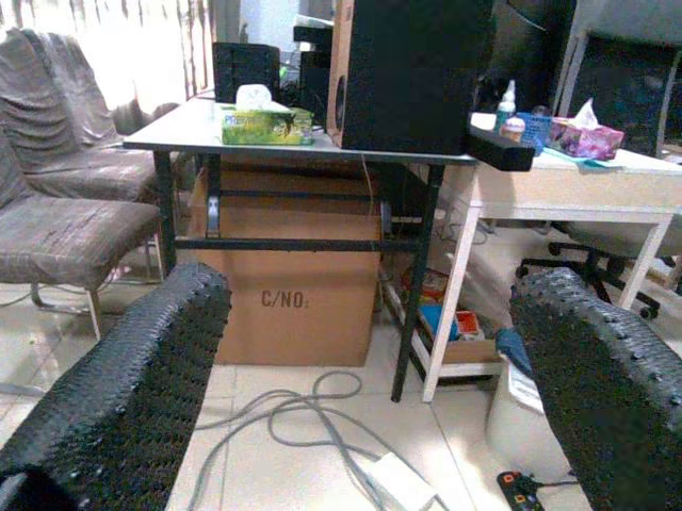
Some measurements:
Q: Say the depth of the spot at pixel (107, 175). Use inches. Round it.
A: The spot at pixel (107, 175) sits about 57 in away.
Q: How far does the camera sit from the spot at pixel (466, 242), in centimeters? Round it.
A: The camera is 100 cm from the spot at pixel (466, 242).
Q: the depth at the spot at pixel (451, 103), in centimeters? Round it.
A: Somewhere near 88 cm.
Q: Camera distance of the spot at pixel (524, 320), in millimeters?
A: About 95 mm.
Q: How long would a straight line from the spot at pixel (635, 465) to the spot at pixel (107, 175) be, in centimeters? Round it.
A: I get 164 cm.
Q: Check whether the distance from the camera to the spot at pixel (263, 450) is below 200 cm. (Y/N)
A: Y
